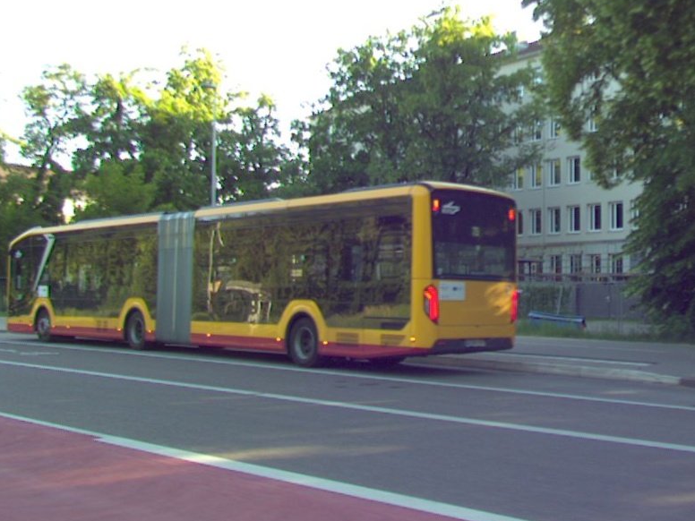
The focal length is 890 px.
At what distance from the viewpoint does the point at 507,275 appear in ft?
52.6

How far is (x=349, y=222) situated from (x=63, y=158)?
5708cm

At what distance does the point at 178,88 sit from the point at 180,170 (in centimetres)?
1769

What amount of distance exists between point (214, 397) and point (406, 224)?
4.71 meters

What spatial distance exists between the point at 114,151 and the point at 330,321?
137 feet

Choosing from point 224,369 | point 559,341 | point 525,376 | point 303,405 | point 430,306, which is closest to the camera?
point 303,405

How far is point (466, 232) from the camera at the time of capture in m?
15.4

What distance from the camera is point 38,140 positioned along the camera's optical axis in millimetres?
69418

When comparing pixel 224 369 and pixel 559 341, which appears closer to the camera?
pixel 224 369

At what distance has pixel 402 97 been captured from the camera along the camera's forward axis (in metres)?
55.2

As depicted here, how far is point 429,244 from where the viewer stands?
1483 centimetres

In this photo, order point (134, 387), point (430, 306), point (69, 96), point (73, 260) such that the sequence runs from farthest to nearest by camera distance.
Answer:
point (69, 96) → point (73, 260) → point (430, 306) → point (134, 387)

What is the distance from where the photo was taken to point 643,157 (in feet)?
72.6

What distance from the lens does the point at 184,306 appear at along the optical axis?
2081cm

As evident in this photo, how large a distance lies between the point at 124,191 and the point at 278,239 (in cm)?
2081

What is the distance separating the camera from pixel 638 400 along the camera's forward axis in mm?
12154

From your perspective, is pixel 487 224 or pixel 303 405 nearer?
pixel 303 405

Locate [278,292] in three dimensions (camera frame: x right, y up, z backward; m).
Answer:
(-1.33, -0.61, -17.99)

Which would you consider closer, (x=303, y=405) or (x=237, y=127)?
(x=303, y=405)

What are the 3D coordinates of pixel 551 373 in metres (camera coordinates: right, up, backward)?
(3.80, -2.06, -16.28)

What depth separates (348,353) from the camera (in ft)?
53.0

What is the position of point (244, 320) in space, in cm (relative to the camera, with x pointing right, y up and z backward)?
(-207, -120, -1879)

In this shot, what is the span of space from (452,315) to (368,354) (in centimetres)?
173
